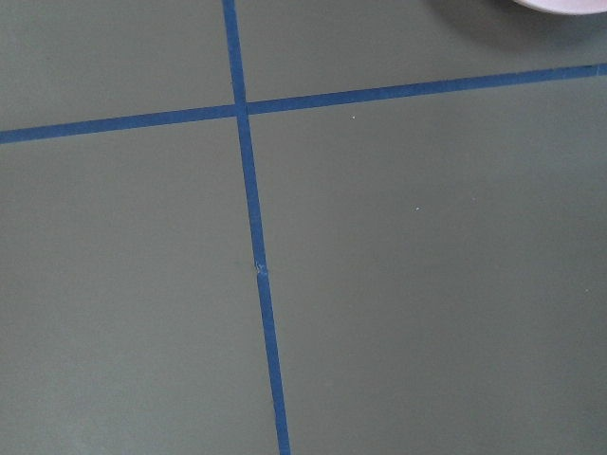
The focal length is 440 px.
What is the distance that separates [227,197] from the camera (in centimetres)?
37.3

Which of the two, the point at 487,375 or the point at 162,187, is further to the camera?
the point at 487,375

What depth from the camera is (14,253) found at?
368 millimetres

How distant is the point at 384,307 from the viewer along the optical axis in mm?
388

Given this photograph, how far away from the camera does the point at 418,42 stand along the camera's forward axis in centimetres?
36.8

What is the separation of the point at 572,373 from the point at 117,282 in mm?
415

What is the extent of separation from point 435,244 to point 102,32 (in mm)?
327

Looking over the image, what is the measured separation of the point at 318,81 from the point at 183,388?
28.7 centimetres

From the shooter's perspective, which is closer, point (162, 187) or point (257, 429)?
point (162, 187)

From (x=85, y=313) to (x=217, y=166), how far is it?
169mm

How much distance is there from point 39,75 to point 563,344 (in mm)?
507

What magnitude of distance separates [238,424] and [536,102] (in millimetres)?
382

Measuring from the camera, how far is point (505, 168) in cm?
38.2

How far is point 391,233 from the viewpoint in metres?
0.382

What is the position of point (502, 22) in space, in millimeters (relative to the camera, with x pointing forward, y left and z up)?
(369, -166, 175)

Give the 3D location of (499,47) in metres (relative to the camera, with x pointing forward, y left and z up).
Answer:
(0.371, -0.165, 0.154)

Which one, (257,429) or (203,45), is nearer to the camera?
(203,45)

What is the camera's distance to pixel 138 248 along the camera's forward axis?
0.373 metres

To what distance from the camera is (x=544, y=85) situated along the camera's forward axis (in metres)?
0.376

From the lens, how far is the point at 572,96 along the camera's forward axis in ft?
1.241

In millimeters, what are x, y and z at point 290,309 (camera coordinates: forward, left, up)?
(384, 12, -69)
